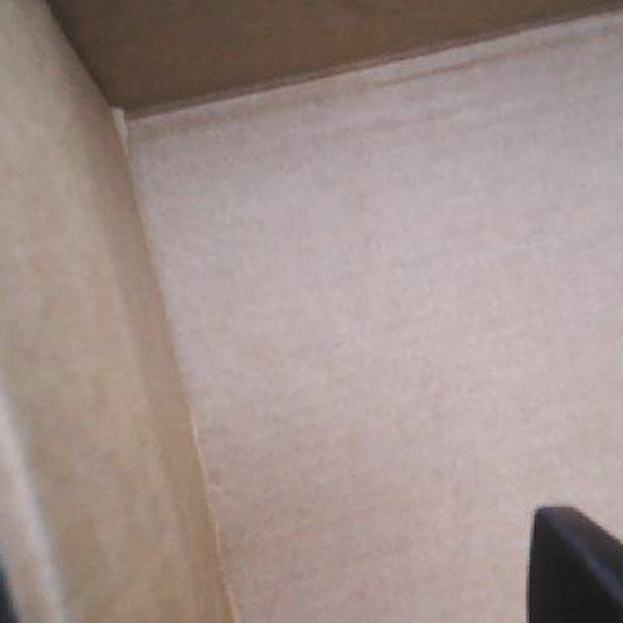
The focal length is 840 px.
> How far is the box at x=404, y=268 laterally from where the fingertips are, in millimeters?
Estimate: 21 mm to the right.
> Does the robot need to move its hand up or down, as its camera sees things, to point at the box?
Shift up.
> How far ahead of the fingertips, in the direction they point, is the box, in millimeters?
Still 90 mm.
